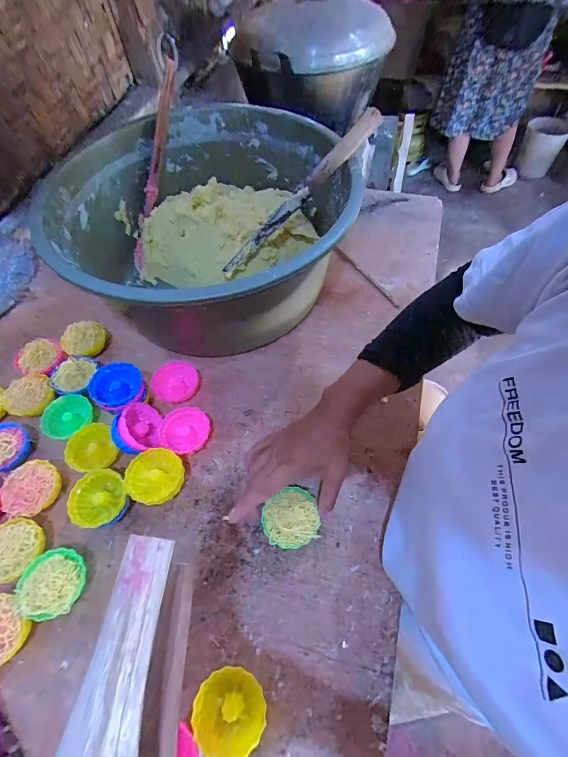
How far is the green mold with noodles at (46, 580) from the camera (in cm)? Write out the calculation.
Edges: (50, 550), (50, 619)
Actual size ≈ 7.2 cm
Apparent size = 619 - 550 = 69 px
Focal length ≈ 350 px
Distance from the camera = focal length × actual size / apparent size = 350 × 7.2 / 69 = 36.5 cm
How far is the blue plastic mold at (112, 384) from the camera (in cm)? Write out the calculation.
Edges: (87, 387), (145, 387)
Actual size ≈ 7.4 cm
Apparent size = 145 - 87 = 58 px
Distance from the camera = focal length × actual size / apparent size = 350 × 7.4 / 58 = 44.7 cm
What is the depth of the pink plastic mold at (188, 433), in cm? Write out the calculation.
Edges: (159, 430), (211, 430)
Actual size ≈ 6.8 cm
Apparent size = 211 - 159 = 52 px
Distance from the camera = focal length × actual size / apparent size = 350 × 6.8 / 52 = 45.8 cm
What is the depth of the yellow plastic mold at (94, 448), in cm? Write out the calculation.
Edges: (64, 451), (119, 451)
Actual size ≈ 6.8 cm
Apparent size = 119 - 64 = 55 px
Distance from the camera = focal length × actual size / apparent size = 350 × 6.8 / 55 = 43.3 cm
